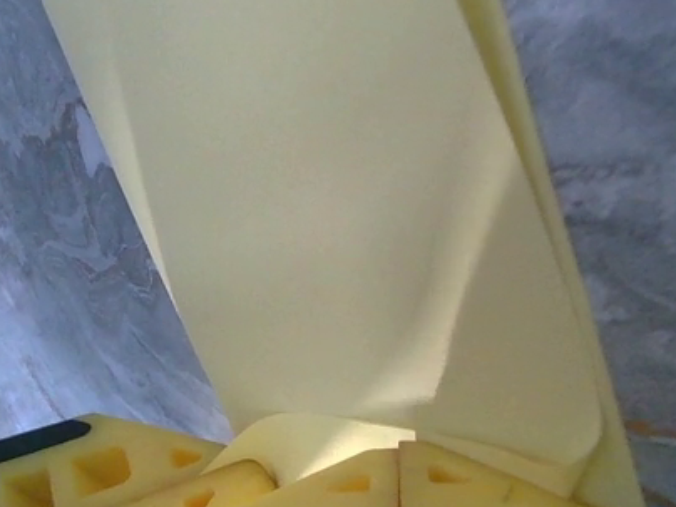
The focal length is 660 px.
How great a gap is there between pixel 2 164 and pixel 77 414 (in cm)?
10.8

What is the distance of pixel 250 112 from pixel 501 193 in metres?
0.049

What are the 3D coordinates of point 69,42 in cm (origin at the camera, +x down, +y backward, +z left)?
(-4.9, -15.4, 6.2)

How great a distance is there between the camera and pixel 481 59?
6.5cm

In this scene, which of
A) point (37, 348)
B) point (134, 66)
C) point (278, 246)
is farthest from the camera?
point (37, 348)

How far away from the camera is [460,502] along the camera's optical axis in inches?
2.89

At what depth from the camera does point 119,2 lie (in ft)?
0.416

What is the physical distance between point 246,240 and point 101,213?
8.0 centimetres

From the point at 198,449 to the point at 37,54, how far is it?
4.62 inches

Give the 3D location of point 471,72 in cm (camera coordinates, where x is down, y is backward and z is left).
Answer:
(-1.9, -6.6, -1.4)

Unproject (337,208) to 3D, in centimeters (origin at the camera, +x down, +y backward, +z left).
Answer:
(-0.6, -9.2, 0.0)

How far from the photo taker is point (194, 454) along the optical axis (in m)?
0.136

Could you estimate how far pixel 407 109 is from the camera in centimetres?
7.5

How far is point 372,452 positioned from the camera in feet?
0.290

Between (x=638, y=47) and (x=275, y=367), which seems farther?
(x=275, y=367)

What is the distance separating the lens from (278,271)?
0.110 metres

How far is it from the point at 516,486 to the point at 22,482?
100mm

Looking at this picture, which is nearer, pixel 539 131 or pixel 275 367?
pixel 539 131

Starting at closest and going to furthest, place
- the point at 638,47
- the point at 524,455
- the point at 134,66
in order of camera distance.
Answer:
the point at 638,47
the point at 524,455
the point at 134,66

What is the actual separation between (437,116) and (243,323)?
69mm

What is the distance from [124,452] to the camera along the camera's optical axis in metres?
0.136

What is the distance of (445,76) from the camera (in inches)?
2.72

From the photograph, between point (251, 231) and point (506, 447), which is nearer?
point (506, 447)
